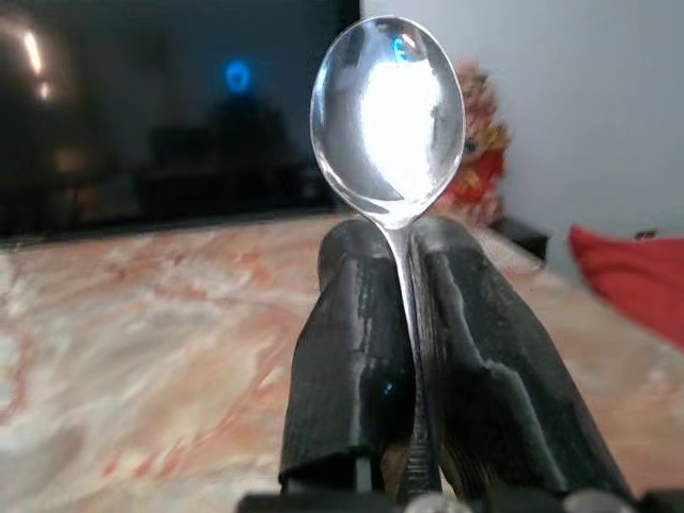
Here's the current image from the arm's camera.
Along the viewing direction, how far away is point (483, 207)? No need to be exact.
Answer: around 125 cm
How far away from the viewer does the spoon @ (387, 119) sit? No need to be exact.
Answer: around 10 cm
Tell me the distance between point (9, 451) and the spoon @ (387, 119). No need to be exact.
Answer: around 37 cm
Ranking point (167, 258) and point (115, 358) by distance from the camera, which comes out farther?
Answer: point (167, 258)
Need to know how much deeper point (618, 387) is than point (640, 444). No need to be exact.
Answer: around 5 cm
